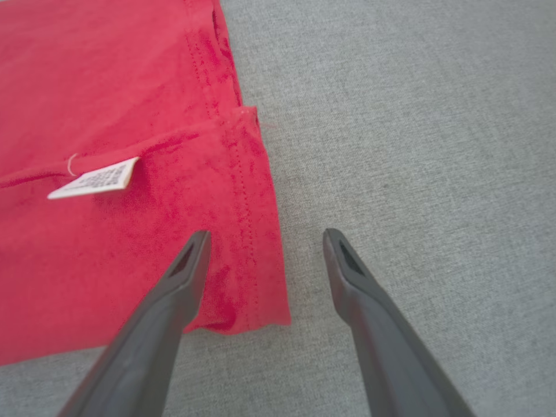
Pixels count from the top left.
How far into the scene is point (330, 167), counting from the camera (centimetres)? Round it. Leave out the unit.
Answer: 14
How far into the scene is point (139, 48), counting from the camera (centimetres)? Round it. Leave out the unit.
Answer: 18
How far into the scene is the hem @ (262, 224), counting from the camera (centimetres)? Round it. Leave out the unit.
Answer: 13
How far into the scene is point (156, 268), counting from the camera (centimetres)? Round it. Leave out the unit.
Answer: 13
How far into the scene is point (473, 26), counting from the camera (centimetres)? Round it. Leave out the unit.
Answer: 19
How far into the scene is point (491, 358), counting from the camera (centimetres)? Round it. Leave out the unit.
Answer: 12
